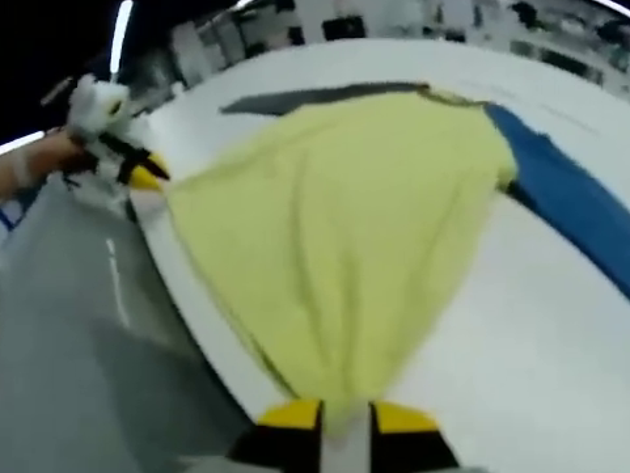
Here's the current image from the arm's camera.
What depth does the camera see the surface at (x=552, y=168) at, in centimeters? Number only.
20.1
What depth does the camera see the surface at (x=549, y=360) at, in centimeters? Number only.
10.0
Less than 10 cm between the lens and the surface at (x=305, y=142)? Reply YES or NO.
NO
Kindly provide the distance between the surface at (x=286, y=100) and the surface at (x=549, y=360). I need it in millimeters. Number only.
558
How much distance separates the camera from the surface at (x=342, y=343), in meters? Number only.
0.143
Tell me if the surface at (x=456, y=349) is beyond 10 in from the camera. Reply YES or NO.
NO
